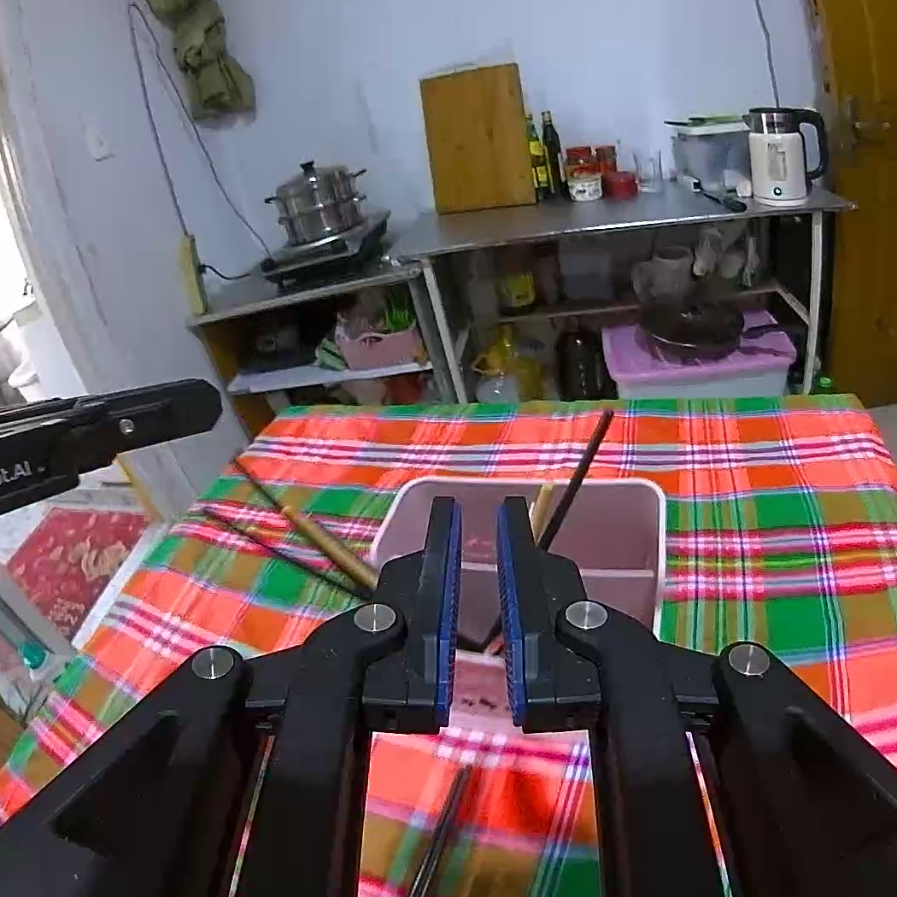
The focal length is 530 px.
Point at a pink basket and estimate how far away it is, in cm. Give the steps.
Location: (375, 350)
Opposite edges: (340, 351), (422, 344)
Span in the image = √((422 − 340)² + (351 − 344)²) = 82 px
Physical span ≈ 23.0 cm
Depth = focal length × physical span ÷ span in the image = 530 × 23.0 ÷ 82 = 148.7 cm
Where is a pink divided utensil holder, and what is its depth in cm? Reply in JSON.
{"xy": [612, 531], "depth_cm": 28.0}
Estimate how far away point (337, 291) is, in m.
1.28
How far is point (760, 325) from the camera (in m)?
1.33
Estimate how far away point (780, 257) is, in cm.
140.2
